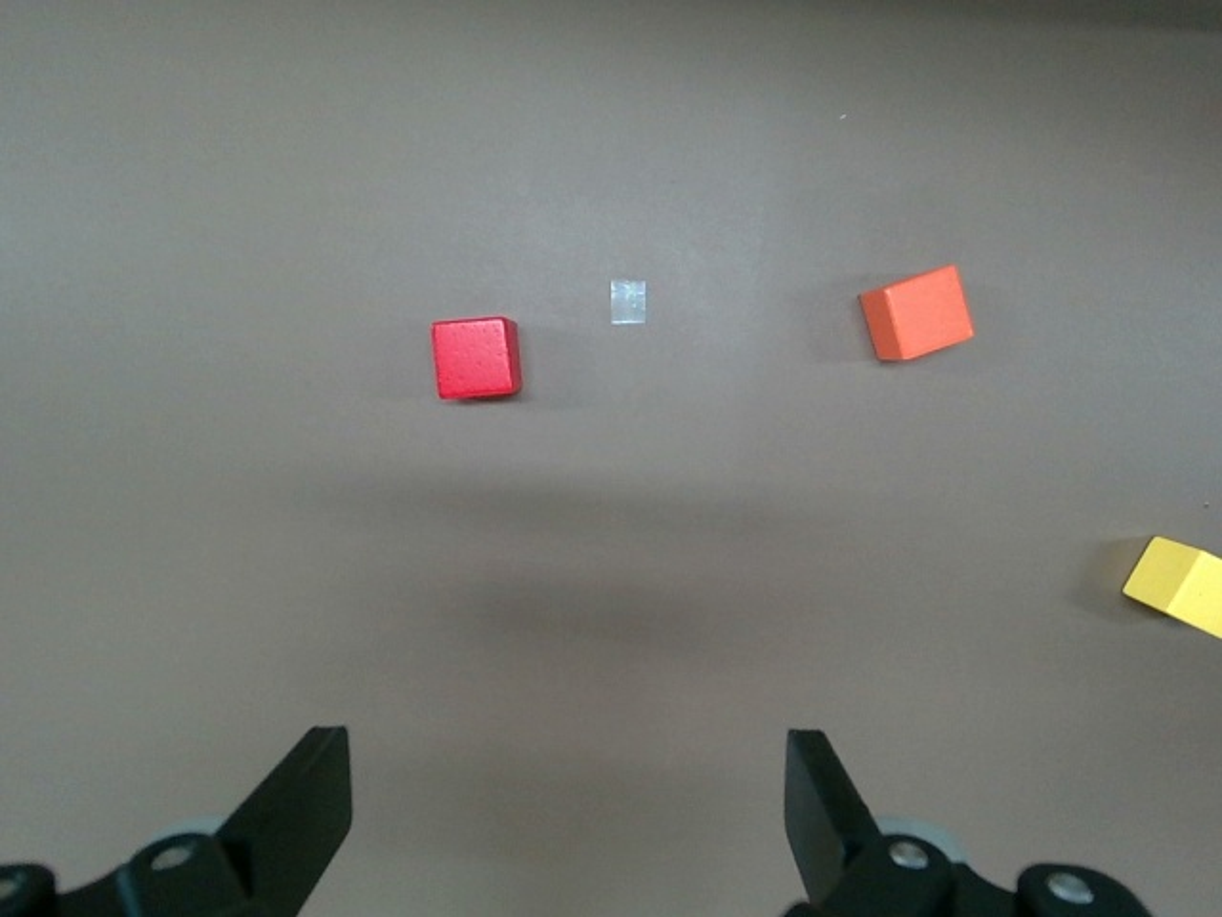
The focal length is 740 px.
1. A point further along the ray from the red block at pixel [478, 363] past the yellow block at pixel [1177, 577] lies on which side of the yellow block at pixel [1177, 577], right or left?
Right.
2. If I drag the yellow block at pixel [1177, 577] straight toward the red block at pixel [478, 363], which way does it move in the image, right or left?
Left.
